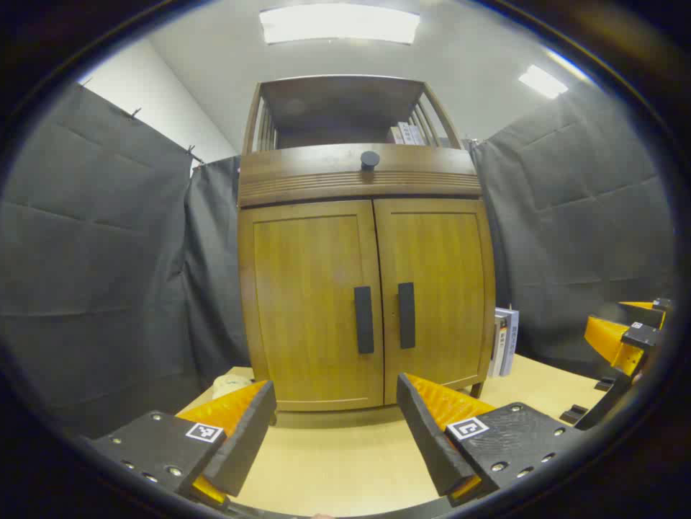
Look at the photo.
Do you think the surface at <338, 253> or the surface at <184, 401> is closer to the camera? the surface at <338, 253>
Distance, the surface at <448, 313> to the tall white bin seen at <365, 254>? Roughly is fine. tall white bin not visible
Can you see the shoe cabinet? yes
